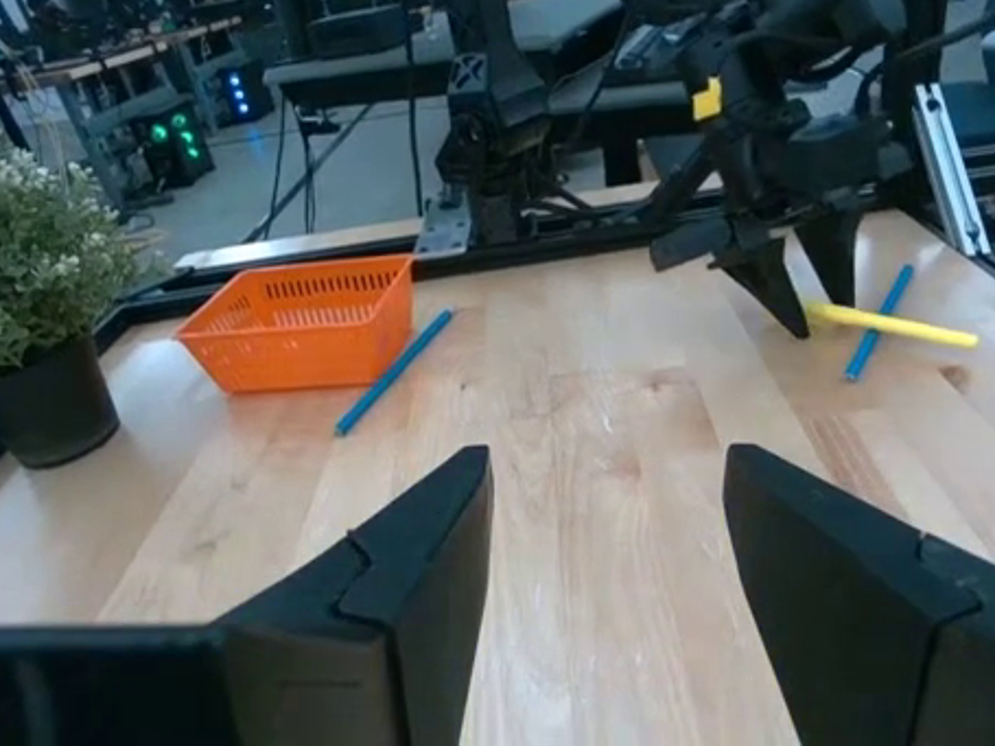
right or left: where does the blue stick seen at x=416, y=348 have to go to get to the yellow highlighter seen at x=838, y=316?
right

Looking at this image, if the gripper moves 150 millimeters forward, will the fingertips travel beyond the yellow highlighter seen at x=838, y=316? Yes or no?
no

